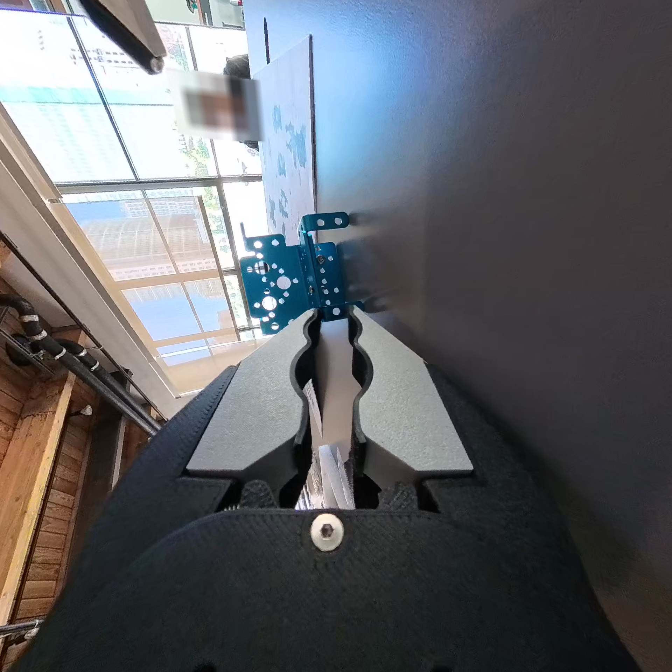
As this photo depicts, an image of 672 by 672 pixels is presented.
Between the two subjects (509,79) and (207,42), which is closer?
(509,79)

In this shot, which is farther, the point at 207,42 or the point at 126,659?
the point at 207,42

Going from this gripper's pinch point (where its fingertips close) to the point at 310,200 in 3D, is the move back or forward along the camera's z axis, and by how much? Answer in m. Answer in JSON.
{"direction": "forward", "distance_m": 0.068}

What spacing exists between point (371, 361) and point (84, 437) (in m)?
4.91

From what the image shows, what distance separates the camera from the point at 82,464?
345.0 cm

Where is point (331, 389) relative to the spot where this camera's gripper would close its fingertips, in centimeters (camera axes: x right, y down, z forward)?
(-0.4, 6.8, 13.1)

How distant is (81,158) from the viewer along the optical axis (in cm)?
262.8

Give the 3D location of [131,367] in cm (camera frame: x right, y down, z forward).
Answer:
(-311.8, 47.7, 429.7)

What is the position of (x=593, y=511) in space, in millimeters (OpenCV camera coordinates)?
(54, 37, 59)

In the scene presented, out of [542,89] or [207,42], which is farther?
[207,42]

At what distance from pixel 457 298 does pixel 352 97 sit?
0.345ft

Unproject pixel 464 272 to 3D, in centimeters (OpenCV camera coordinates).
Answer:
(3.7, -1.8, 8.1)

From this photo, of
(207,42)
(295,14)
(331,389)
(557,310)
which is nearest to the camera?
(557,310)

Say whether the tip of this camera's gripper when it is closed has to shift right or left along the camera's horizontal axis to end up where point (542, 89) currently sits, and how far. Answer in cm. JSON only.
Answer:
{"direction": "right", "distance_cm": 4.0}

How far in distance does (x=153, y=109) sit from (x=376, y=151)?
3.58 m

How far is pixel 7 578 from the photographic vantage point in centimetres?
202.3

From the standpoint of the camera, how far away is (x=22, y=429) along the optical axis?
2.67 m

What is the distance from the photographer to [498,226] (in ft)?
0.22

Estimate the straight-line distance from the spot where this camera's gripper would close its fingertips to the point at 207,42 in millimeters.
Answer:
3489

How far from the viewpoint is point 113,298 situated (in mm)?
3432

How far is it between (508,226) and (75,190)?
13.108ft

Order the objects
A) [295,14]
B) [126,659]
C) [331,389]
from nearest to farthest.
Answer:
1. [126,659]
2. [295,14]
3. [331,389]

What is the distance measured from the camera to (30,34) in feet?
6.74

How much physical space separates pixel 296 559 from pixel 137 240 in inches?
163.78

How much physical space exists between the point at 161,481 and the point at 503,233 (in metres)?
0.10

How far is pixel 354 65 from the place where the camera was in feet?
0.39

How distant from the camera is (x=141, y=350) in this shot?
13.636 feet
